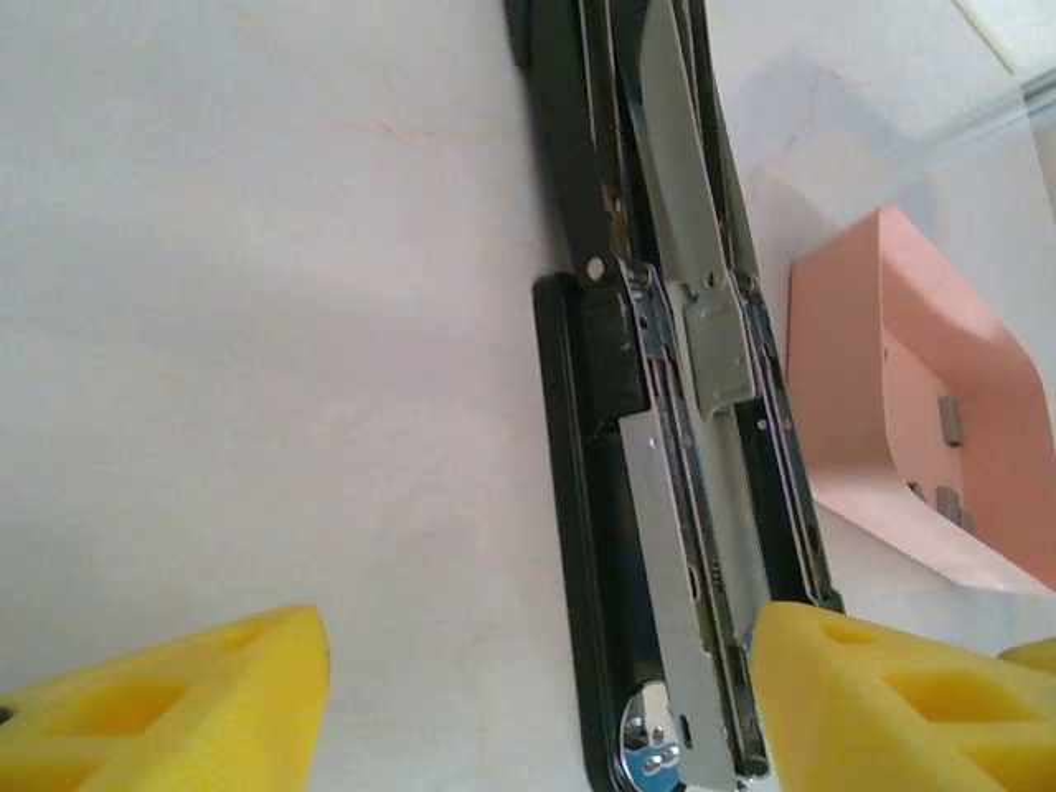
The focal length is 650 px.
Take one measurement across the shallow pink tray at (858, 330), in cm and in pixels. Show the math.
Physical size ≈ 14.8 cm
Edge pixels: (920, 233), (920, 561)
Size in pixels = 561 - 233 = 328 px
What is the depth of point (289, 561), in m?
0.136
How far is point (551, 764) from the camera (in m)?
0.163
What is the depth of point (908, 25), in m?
0.499
